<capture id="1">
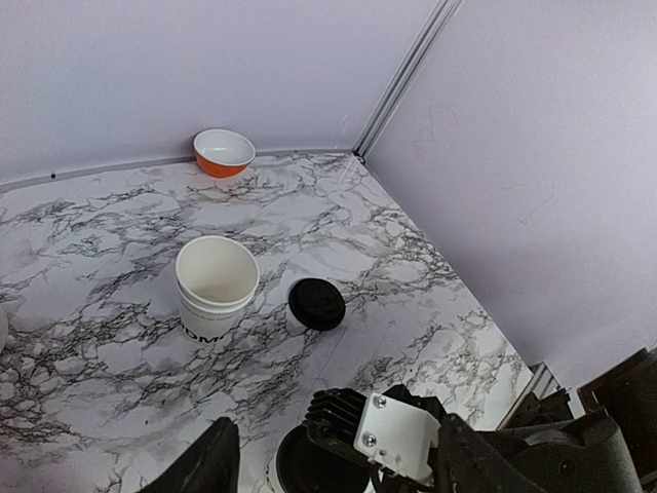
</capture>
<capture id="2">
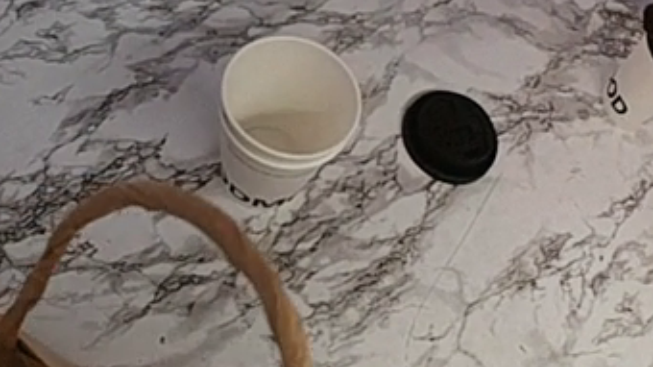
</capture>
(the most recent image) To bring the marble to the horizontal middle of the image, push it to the left.
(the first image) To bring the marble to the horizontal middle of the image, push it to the right.
